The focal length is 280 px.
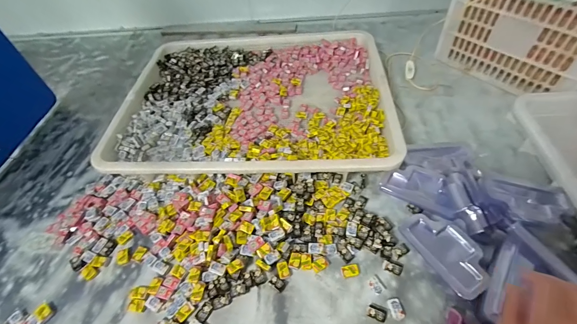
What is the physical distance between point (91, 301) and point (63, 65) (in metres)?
0.835

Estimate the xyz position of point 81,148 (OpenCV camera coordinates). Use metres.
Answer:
(-0.523, -0.034, 0.697)

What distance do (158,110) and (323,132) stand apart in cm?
40.7

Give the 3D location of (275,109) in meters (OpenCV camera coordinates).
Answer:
(-0.031, -0.130, 0.681)

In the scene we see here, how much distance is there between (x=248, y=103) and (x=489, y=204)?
54.8 centimetres

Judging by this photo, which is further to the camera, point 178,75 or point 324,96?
point 178,75

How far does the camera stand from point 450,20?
714 mm

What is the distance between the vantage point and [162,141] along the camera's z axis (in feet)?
2.081

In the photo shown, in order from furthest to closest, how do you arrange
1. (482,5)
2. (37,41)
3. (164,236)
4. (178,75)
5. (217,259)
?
1. (37,41)
2. (178,75)
3. (482,5)
4. (164,236)
5. (217,259)

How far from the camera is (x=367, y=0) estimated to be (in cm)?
102.7

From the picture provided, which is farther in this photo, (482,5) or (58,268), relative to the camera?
(482,5)

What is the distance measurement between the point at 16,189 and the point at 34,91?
0.301m

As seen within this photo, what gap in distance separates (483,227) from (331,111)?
379 mm

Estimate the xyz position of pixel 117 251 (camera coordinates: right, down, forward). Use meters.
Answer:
(-0.318, 0.167, 0.512)

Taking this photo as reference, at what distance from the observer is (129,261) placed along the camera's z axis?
1.634 ft

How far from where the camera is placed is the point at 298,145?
58.9cm

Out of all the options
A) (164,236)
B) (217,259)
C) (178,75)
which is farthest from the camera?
(178,75)

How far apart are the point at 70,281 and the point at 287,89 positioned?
1.951 feet

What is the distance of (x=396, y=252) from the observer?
0.465 m

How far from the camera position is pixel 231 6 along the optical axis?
1839 millimetres

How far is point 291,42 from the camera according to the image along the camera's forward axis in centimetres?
83.0

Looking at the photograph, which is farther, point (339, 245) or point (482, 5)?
point (482, 5)

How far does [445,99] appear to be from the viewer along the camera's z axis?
0.698 meters
